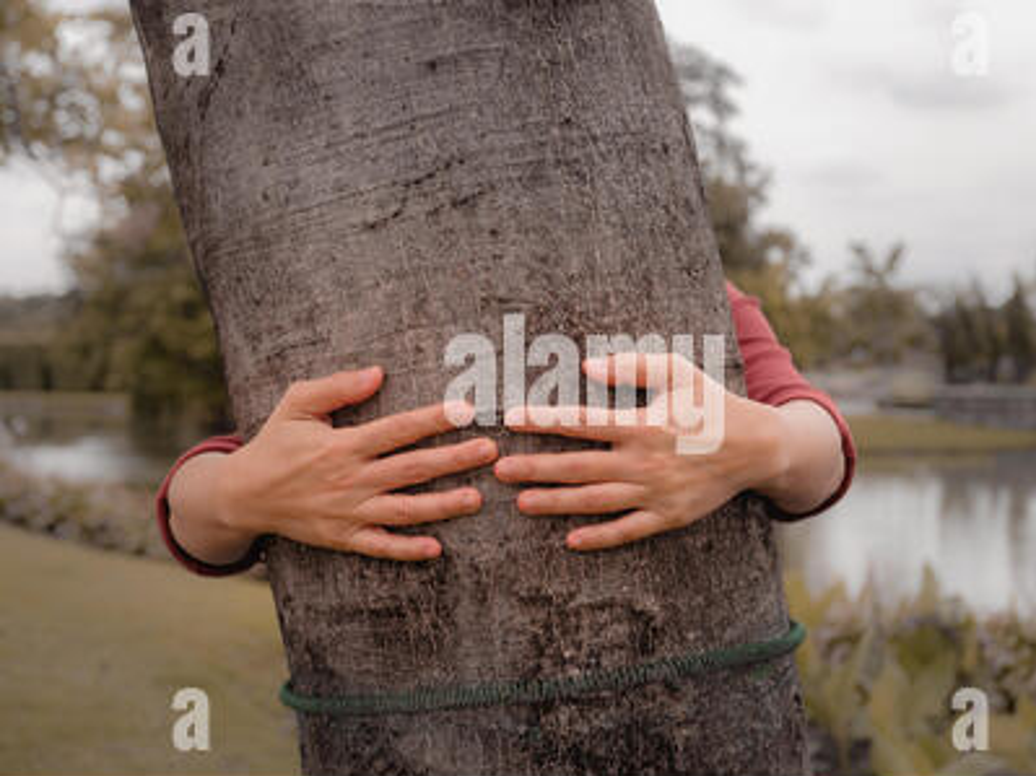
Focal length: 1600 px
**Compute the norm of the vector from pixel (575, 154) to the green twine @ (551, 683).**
33.0 centimetres

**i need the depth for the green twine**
98.3 centimetres

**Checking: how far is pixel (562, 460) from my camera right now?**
97.9 centimetres

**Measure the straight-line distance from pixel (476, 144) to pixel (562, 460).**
20.3 centimetres

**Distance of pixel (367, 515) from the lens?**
99.4 centimetres

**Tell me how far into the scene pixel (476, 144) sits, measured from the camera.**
98.8 centimetres

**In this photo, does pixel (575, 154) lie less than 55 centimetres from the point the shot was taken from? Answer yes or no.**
no

